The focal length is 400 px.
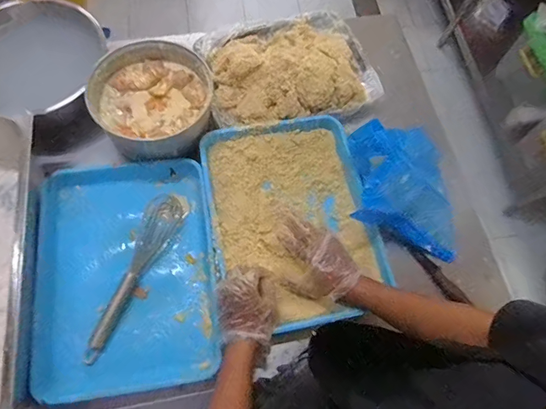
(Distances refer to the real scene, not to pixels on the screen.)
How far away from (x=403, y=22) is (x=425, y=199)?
1809mm

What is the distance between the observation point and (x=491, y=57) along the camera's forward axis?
1.800m

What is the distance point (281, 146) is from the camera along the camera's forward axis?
0.834 meters

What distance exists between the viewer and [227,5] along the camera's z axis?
2080 mm

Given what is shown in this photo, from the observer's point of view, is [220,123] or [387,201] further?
[220,123]

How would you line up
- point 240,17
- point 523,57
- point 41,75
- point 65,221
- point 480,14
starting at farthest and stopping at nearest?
point 240,17, point 480,14, point 523,57, point 41,75, point 65,221

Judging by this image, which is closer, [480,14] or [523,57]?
[523,57]

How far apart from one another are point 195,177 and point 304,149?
0.236m

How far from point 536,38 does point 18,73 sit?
1.681 metres

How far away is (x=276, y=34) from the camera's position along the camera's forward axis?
3.102ft

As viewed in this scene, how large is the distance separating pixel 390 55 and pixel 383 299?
60.8 centimetres

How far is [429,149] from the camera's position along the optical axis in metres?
0.817

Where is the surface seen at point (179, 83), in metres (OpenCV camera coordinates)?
(-0.192, -0.246, 0.804)

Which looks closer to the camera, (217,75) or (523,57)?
(217,75)

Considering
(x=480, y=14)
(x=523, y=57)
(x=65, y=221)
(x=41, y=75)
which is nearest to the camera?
(x=65, y=221)

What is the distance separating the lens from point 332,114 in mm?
869

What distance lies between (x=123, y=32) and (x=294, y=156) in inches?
62.56

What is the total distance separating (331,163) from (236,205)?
223mm

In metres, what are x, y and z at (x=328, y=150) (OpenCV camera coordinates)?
(0.116, -0.113, 0.849)

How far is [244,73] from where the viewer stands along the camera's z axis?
2.659ft

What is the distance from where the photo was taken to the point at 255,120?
0.823 m

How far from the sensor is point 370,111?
0.885 metres

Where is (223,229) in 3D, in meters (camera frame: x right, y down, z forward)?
(-0.094, 0.047, 0.740)
